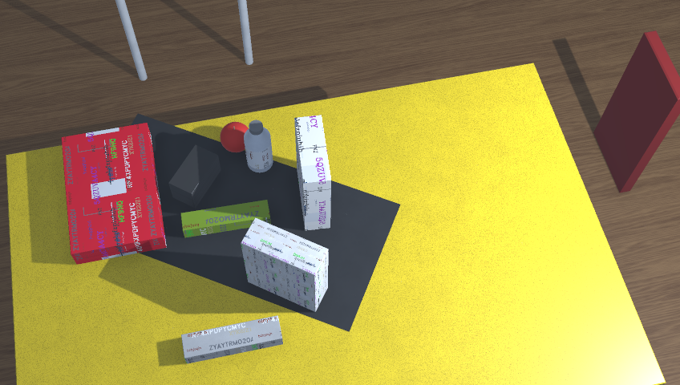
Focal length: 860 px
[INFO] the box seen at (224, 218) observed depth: 1.8 m
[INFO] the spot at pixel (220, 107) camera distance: 3.0 m
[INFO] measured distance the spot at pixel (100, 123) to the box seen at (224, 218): 1.3 m
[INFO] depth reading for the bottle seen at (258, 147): 1.8 m
